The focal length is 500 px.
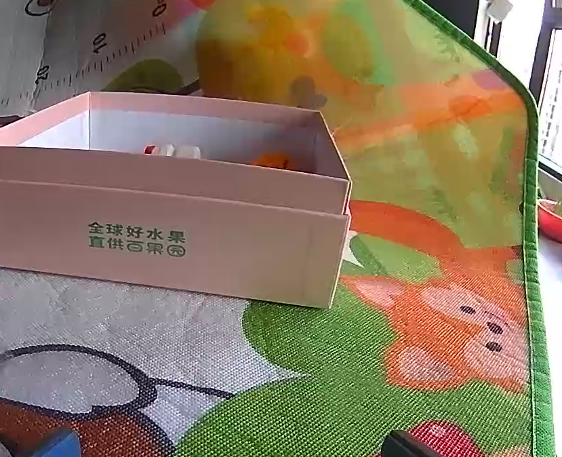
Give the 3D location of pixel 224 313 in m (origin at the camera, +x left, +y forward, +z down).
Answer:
(0.027, 0.238, 0.040)

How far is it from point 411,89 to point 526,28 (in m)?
3.162

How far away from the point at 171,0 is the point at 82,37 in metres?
0.153

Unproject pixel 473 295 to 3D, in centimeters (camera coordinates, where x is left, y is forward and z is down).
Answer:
(-11.9, 29.5, 3.8)

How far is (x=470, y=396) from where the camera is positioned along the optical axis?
0.205 meters

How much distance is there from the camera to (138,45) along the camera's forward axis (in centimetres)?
57.5

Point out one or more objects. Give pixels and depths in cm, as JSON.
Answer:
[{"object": "pink box", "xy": [154, 238], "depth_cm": 23.6}, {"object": "bright cartoon play mat", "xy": [289, 414], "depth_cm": 18.0}]

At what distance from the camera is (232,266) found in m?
0.242

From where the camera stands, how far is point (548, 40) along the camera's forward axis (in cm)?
282.0

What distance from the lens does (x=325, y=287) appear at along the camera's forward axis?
0.246 m

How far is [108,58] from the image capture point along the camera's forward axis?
59.4 centimetres

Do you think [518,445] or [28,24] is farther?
[28,24]

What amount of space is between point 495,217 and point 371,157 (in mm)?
129

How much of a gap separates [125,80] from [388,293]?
0.438 metres

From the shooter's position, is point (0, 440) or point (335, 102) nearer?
point (0, 440)

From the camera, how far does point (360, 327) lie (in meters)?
0.245

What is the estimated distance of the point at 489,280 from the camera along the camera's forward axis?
31.6 centimetres

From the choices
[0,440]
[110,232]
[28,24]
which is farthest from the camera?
[28,24]
